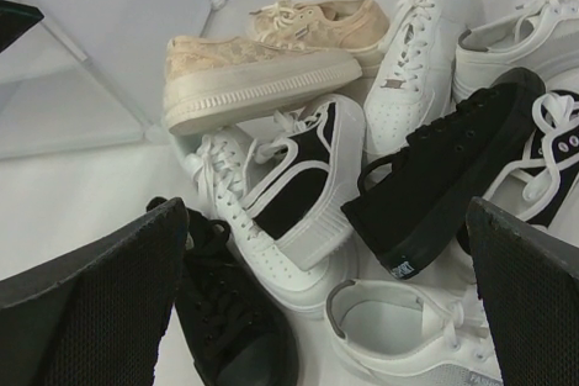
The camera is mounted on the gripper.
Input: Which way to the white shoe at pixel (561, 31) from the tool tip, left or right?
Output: Right.
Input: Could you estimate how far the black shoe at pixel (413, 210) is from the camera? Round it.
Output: 36 cm.
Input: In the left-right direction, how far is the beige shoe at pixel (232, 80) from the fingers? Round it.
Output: 9 cm to the left.
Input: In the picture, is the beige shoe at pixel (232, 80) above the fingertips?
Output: Yes.
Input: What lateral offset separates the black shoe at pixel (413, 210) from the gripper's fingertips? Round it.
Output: 6 cm to the right.
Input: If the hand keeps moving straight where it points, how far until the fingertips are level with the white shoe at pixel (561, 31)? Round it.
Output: 31 cm.
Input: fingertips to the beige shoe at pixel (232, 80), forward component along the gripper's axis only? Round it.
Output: 26 cm.
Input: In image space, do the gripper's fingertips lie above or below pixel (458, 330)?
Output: Above.
